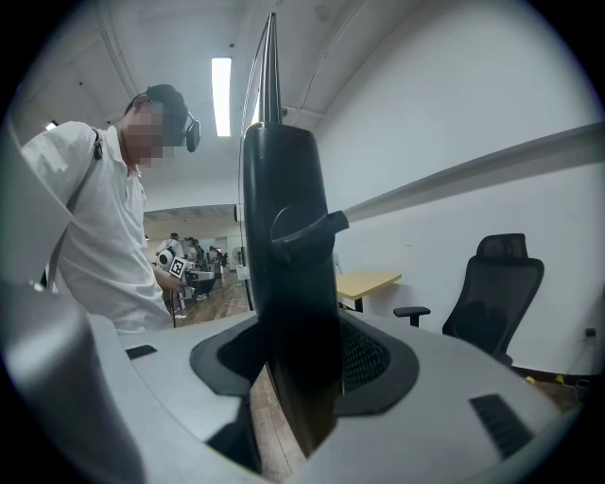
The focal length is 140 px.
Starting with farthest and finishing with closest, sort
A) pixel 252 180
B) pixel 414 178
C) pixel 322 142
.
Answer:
pixel 322 142, pixel 414 178, pixel 252 180

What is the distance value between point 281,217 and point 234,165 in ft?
11.442

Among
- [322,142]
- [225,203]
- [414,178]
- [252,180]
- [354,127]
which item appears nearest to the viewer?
[252,180]

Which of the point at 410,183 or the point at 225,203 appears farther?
the point at 225,203

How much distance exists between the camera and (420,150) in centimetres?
74.9

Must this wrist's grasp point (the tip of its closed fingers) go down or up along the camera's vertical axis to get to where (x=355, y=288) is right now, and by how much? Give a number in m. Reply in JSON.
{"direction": "down", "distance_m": 0.257}

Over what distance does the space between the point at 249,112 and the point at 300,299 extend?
8.675 ft

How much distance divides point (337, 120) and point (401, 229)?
1.629 metres

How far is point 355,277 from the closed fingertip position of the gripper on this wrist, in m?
1.216

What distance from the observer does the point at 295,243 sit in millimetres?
68

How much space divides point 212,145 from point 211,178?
2.240ft

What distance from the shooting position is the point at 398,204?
1.035 meters

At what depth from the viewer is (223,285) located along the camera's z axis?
12.376ft

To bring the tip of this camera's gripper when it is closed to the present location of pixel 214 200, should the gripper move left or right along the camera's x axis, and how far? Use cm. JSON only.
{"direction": "left", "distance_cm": 183.9}

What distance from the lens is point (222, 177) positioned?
2665 millimetres

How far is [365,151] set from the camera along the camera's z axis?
120.8 centimetres

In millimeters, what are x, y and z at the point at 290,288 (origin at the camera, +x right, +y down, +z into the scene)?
(-6, 24, 70)

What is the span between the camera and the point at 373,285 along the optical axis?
857 millimetres

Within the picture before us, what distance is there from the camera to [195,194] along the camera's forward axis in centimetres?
245.1

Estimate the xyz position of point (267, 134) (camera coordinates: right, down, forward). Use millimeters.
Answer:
(-21, -63, 71)

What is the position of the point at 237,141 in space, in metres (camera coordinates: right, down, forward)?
(-1.270, -1.950, 2.285)

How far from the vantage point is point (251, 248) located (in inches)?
2.88

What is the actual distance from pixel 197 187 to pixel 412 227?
3558 millimetres

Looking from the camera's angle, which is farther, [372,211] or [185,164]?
[185,164]

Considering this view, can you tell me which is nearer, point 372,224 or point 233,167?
point 372,224

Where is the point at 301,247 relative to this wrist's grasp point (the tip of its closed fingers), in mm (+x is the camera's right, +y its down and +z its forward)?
(6, -50, -38)

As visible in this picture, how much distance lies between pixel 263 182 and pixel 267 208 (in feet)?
0.047
